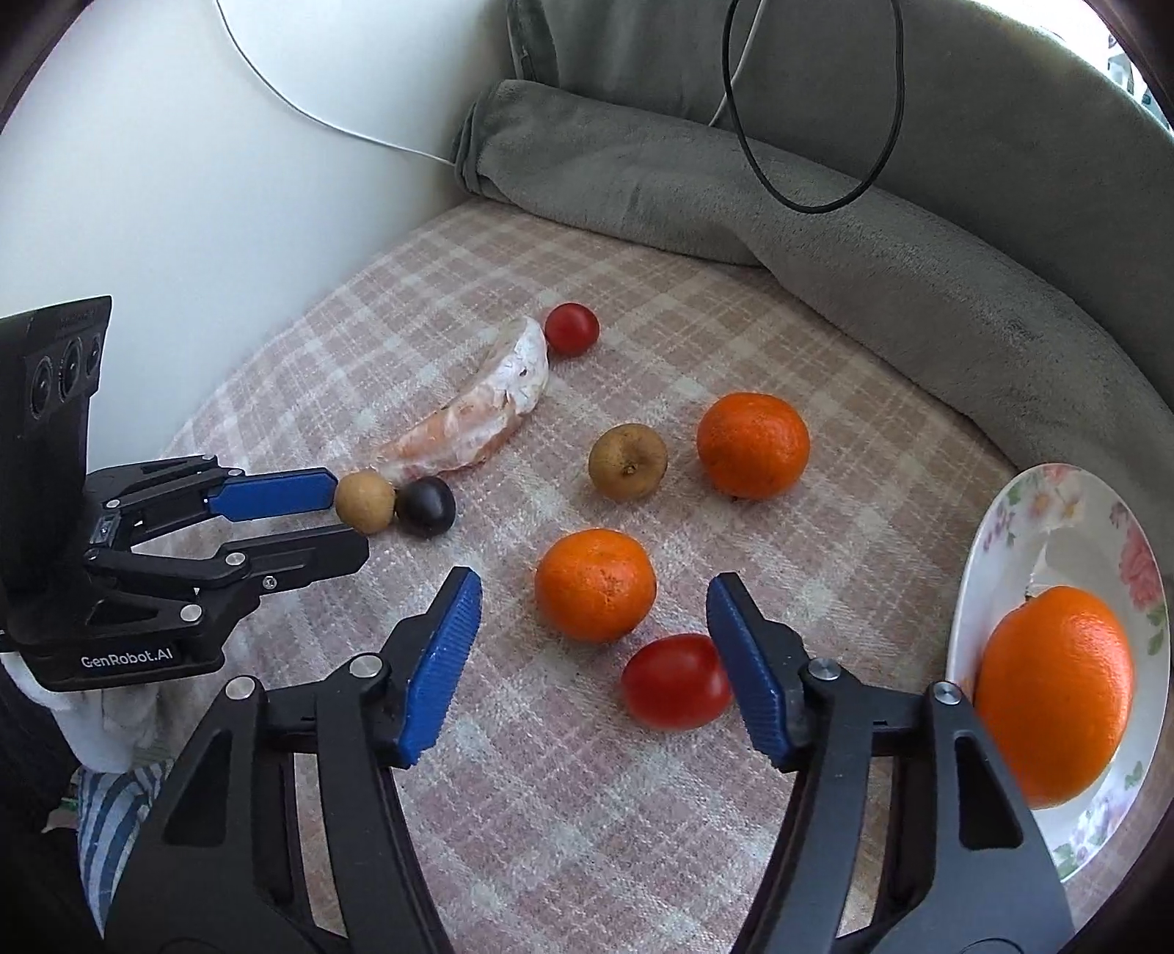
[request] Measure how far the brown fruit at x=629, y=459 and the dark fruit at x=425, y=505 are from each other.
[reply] It comes to 7.9 cm.
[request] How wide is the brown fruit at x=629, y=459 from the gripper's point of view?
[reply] Probably around 2.7 cm.
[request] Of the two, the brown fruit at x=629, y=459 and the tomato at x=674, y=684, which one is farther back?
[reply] The brown fruit, by depth.
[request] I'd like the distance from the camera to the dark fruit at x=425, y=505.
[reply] Looks like 16.4 cm.
